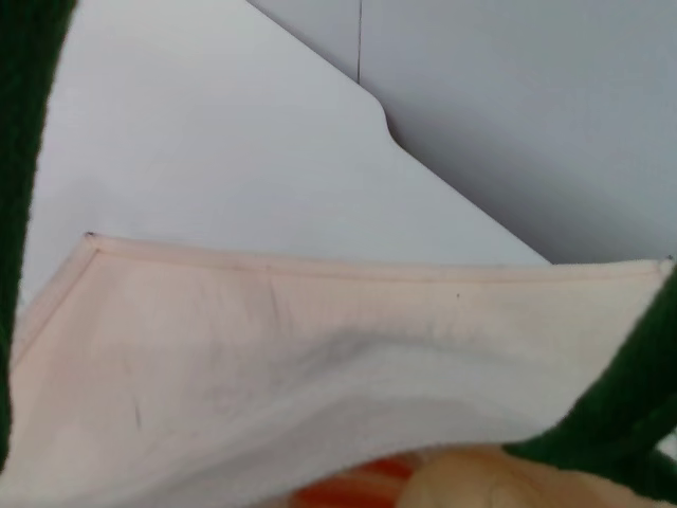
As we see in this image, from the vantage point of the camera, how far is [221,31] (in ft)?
1.97

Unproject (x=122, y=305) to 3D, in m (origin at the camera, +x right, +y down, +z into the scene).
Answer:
(-0.129, 0.029, 0.371)

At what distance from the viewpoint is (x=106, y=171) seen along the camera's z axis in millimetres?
466

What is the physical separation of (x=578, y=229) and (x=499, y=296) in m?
0.08

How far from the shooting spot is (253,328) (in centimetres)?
36.0

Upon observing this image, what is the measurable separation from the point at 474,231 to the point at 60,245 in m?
0.27

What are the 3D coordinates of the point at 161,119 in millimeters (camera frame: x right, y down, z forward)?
(-146, -108, 509)

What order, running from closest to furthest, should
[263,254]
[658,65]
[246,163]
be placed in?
[658,65] < [263,254] < [246,163]

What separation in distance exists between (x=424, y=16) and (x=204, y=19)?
0.26 m

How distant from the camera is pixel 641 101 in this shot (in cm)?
34.2

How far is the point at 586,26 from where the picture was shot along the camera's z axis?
0.35 meters

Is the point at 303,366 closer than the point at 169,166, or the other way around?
the point at 303,366

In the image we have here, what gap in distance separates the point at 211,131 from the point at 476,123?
0.20 metres

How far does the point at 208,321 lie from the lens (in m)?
0.36

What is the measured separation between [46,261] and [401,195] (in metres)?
0.24

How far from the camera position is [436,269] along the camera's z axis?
39.2 cm

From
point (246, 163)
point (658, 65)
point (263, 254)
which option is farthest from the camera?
point (246, 163)

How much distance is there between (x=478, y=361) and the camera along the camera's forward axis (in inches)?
13.87

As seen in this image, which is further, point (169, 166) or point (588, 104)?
point (169, 166)

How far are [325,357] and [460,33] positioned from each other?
0.24 m

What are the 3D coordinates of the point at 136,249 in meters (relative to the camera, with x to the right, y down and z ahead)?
(-0.129, -0.004, 0.397)

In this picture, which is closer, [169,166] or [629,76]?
[629,76]

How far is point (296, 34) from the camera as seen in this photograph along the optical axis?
0.60 m
